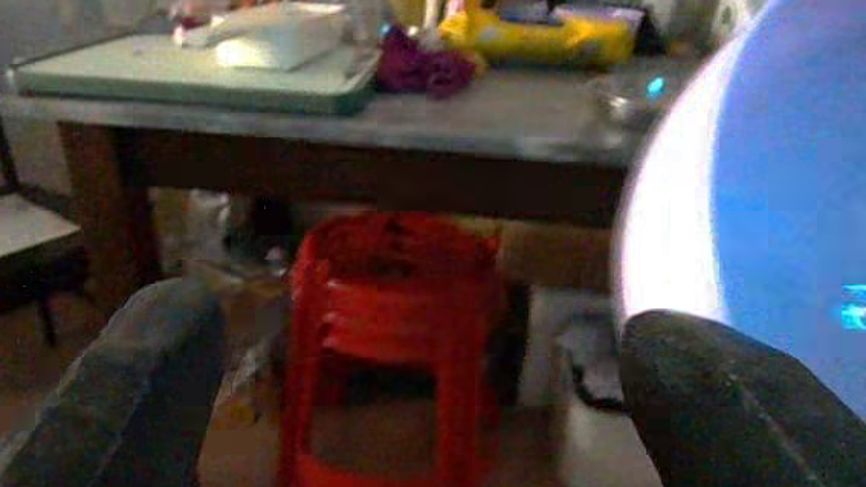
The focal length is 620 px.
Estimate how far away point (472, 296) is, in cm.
88.1
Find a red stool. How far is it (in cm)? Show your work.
Position in the image: (393, 345)
Opposite edges: (285, 368), (486, 384)
Span in pixels = sqrt((486 - 285)**2 + (384 - 368)**2) = 202 px
Actual span ~ 30.0 cm
Distance from the camera = focal length * actual span / span in pixels = 620 * 30.0 / 202 = 92.1 cm
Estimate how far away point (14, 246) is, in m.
1.015
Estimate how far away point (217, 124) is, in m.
0.644
